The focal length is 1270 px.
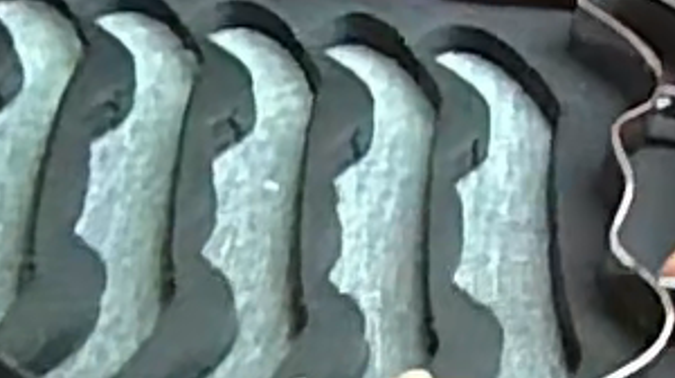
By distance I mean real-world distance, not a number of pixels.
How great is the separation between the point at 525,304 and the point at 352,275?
71 millimetres

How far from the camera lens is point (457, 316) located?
1.575ft

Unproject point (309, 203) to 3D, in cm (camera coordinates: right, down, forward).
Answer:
(-1.1, 0.6, 51.4)

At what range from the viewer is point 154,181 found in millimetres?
551

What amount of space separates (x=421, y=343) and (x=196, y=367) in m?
0.09

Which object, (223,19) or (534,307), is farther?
(223,19)

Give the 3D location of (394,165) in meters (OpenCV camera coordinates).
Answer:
(0.025, -0.010, 0.551)

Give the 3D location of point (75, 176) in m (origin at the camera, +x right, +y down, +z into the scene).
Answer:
(-0.107, -0.005, 0.524)

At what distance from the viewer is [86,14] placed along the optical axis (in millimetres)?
582

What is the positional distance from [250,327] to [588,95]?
0.17m

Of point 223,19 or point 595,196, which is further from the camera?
point 223,19

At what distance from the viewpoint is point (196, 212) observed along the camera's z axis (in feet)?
1.67

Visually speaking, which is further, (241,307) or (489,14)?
(489,14)

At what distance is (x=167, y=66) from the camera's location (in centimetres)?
58.5

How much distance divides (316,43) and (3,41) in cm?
13.9

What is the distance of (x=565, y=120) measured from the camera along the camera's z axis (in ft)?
1.74

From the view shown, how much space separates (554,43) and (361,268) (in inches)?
5.18

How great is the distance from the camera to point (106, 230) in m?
0.53

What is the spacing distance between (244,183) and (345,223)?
48 millimetres

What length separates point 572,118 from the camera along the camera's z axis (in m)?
0.53

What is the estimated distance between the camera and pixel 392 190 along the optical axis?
1.780 ft
